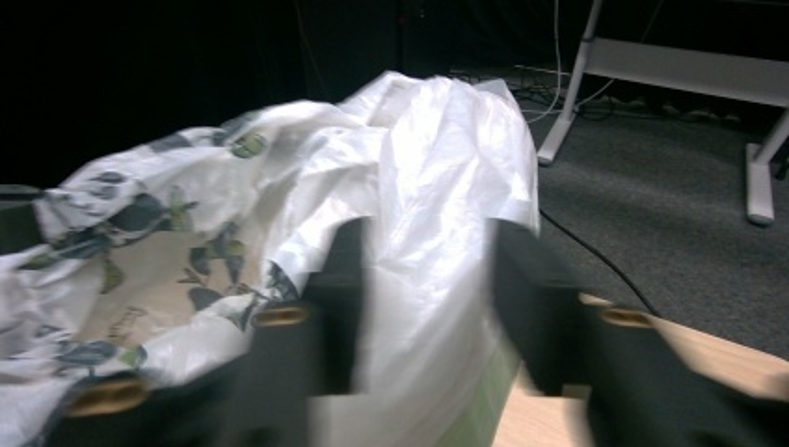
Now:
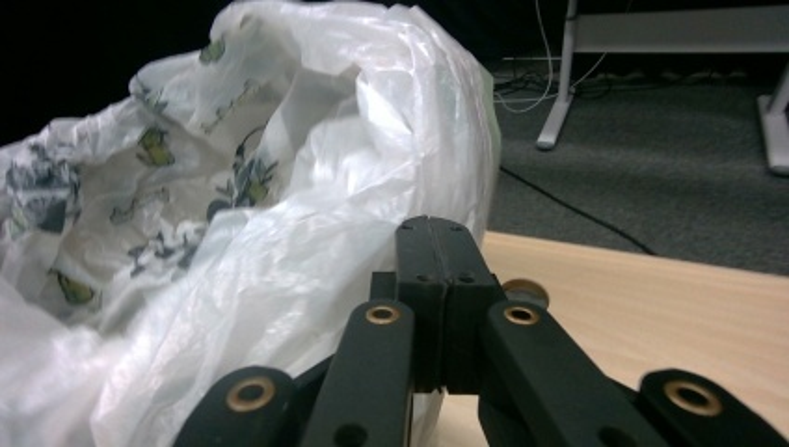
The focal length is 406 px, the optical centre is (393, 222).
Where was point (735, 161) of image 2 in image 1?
[718, 203]
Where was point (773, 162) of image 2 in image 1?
[751, 210]
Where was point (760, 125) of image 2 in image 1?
[745, 172]
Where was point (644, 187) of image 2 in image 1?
[631, 216]
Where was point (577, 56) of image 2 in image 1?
[587, 77]
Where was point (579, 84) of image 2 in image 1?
[584, 104]
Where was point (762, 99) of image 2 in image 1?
[750, 147]
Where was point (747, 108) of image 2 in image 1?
[736, 153]
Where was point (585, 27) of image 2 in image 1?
[598, 50]
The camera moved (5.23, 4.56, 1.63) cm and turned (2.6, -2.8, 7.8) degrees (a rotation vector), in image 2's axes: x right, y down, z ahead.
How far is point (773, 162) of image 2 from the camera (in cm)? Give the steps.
In image 1: (751, 210)
Lens distortion: small
With the camera's turn undone = (751, 210) rotated by (-2.6, 2.8, -7.8) degrees = (783, 176)
Parallax in y = 176 - 162 = 14 px
Pixels from centre = 176 - 222 = -46 px
Depth = (focal length * move down - pixels from centre * move ahead) / parallax = (406 * 4.56 - (-46) * 1.63) / 14 = (1851.36 - (-74.98)) / 14 = 1926.34 / 14 = 137.6 cm
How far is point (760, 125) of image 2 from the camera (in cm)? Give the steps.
In image 1: (745, 172)
Lens distortion: small
With the camera's turn undone = (745, 172) rotated by (-2.6, 2.8, -7.8) degrees = (769, 138)
Parallax in y = 138 - 125 = 13 px
Pixels from centre = 138 - 222 = -84 px
Depth = (focal length * move down - pixels from centre * move ahead) / parallax = (406 * 4.56 - (-84) * 1.63) / 13 = (1851.36 - (-136.92)) / 13 = 1988.28 / 13 = 152.9 cm
